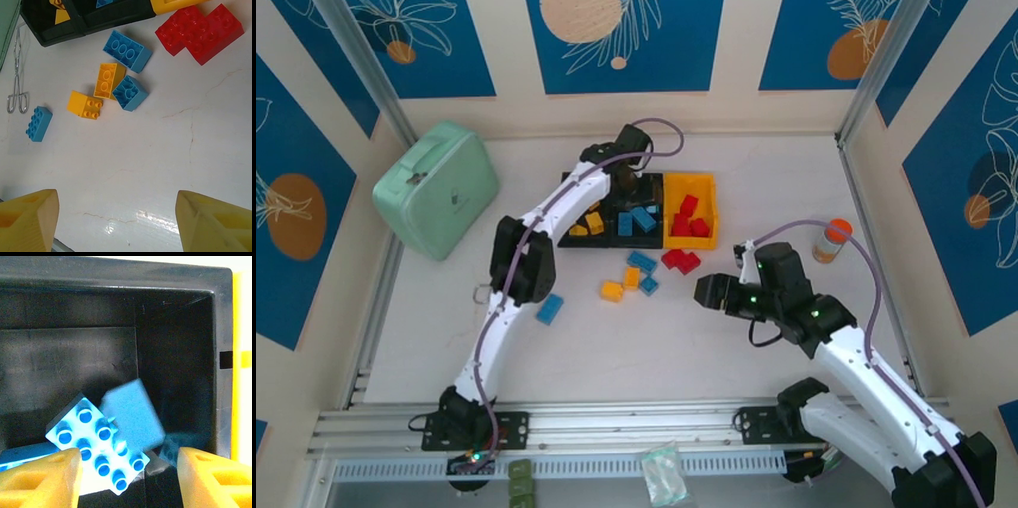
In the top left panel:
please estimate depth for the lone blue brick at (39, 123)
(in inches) 14.9 in
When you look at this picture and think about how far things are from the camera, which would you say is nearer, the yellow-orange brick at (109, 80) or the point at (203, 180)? The point at (203, 180)
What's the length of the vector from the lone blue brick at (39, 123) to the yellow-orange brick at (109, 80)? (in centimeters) 18.1 cm
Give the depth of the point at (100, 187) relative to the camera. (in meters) 0.298 m
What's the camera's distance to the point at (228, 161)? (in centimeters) 20.3 cm
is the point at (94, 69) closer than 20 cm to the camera Nope
